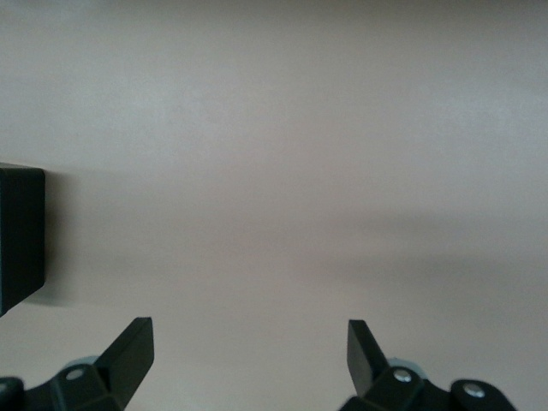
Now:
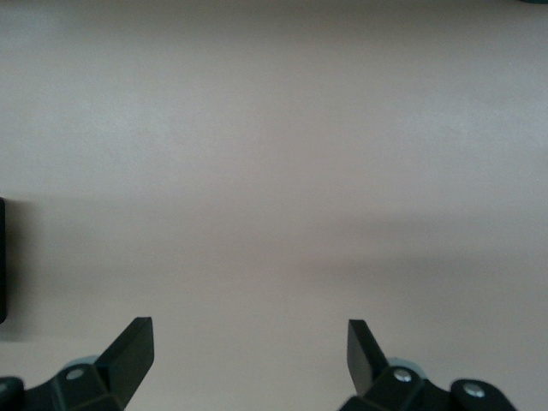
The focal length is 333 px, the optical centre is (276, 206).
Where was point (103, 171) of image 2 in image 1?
[137, 147]
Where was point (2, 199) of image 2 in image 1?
[43, 172]
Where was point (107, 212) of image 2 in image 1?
[140, 187]
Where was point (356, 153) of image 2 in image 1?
[389, 137]
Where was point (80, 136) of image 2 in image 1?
[117, 111]
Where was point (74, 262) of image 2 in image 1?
[107, 234]
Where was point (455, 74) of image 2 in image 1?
[497, 58]
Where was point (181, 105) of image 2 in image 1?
[216, 83]
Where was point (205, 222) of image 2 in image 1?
[235, 200]
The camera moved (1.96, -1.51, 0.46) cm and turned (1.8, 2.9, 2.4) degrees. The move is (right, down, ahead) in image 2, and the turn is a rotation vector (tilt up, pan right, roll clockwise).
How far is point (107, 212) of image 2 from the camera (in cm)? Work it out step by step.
Same point in image 1: (140, 187)
Lens distortion: small
With the camera's turn undone = (140, 187) rotated by (-1.8, -2.9, -2.4) degrees = (120, 203)
Shift in x = 120 - 107 = 13 px
Pixels from centre = 120 - 276 = -156 px
Depth = (focal length * move right - pixels from centre * move ahead) / shift = (333 * 1.96 - (-156) * 0.46) / 13 = (652.68 - (-71.76)) / 13 = 724.44 / 13 = 55.7 cm
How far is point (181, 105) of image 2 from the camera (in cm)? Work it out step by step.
Same point in image 1: (216, 83)
Lens distortion: small
With the camera's turn undone = (216, 83) rotated by (-1.8, -2.9, -2.4) degrees = (194, 96)
Shift in x = 194 - 181 = 13 px
Pixels from centre = 194 - 276 = -82 px
Depth = (focal length * move right - pixels from centre * move ahead) / shift = (333 * 1.96 - (-82) * 0.46) / 13 = (652.68 - (-37.72)) / 13 = 690.4 / 13 = 53.1 cm
